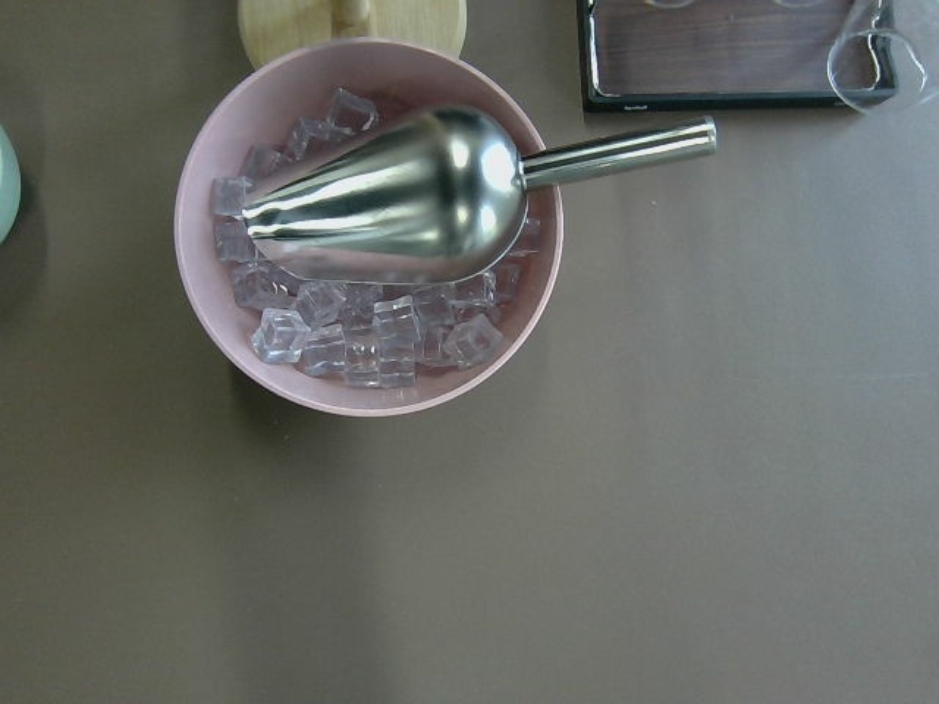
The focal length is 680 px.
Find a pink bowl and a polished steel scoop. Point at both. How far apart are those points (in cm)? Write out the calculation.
Pink bowl: pixel (295, 87), depth ≈ 37.5 cm
Polished steel scoop: pixel (421, 204), depth ≈ 34.0 cm
Offset across the image ≈ 10.2 cm
Depth offset = 37.5 − 34.0 = 3.5 cm
Total distance = √(offset across the image² + depth offset²) = √(10.2² + 3.5²) = 10.8 cm
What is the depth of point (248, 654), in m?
0.42
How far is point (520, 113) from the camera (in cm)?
35.6
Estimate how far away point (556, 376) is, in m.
0.45
